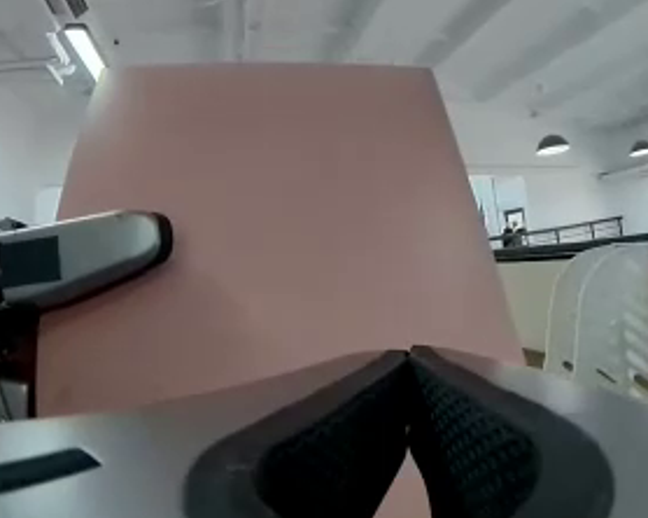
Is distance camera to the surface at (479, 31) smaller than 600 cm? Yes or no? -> yes
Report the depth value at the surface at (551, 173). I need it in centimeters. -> 497.2 cm
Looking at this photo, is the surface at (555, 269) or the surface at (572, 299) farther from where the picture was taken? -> the surface at (555, 269)
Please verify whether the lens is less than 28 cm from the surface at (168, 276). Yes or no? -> yes
